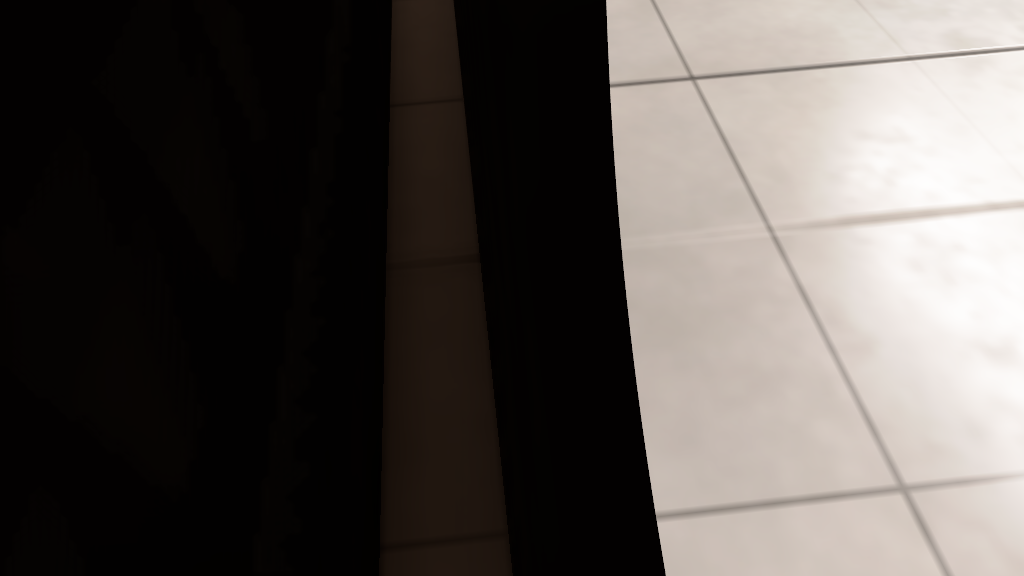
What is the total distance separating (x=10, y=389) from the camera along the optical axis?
15.0 centimetres

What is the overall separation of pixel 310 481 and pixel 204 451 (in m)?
0.14

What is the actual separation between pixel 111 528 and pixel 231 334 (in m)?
0.11

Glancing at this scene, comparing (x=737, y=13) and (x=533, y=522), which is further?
(x=737, y=13)

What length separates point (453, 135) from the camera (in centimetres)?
91.4

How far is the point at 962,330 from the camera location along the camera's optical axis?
67.2 centimetres

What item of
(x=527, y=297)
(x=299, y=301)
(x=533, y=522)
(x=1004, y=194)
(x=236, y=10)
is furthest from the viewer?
(x=1004, y=194)

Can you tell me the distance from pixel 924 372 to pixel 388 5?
0.88 m

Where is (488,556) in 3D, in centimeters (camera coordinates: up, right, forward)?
(-19.6, -1.7, 54.5)

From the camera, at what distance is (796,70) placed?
98.6 cm

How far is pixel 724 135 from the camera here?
89.2 centimetres

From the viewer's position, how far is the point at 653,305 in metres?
0.71

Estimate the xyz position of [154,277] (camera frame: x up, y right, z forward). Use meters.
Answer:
(0.003, -0.106, 0.221)

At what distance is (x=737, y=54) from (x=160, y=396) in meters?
0.97

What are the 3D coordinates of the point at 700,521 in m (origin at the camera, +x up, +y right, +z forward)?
(-0.175, 0.141, 0.557)

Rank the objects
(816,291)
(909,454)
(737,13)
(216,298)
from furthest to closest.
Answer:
(737,13) > (816,291) > (909,454) > (216,298)

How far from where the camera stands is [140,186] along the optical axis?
0.22 m

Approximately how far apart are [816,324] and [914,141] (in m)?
0.34

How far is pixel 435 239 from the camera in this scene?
0.79 meters

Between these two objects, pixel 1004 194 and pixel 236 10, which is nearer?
pixel 236 10

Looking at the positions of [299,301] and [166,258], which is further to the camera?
[299,301]

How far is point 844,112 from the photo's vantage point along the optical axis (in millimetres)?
915

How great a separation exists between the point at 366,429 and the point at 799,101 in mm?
693
